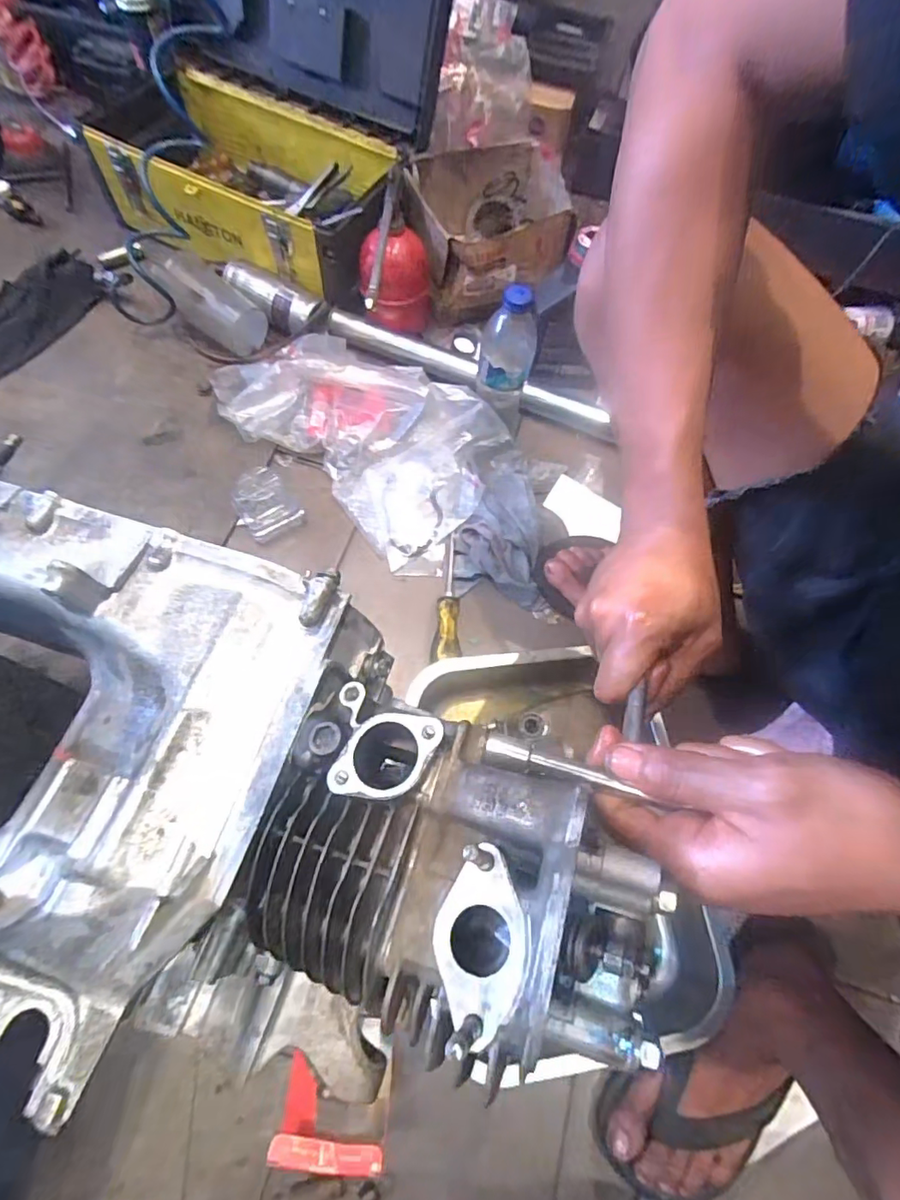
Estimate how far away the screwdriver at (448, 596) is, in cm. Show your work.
Edges: (449, 536), (449, 659)
Physical size parallel to the image plane ≈ 14.7 cm
Size in pixels = 659 − 536 = 123 px
Focal length ≈ 540 px
Distance from the camera = focal length × physical size ÷ size in pixels = 540 × 14.7 ÷ 123 = 64.5 cm
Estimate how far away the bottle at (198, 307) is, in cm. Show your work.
Edges: (143, 245), (261, 349)
Physical size parallel to the image plane ≈ 22.2 cm
Size in pixels = √((261 − 143)² + (349 − 245)²) = 157 px
Distance from the camera = focal length × physical size ÷ size in pixels = 540 × 22.2 ÷ 157 = 76.4 cm
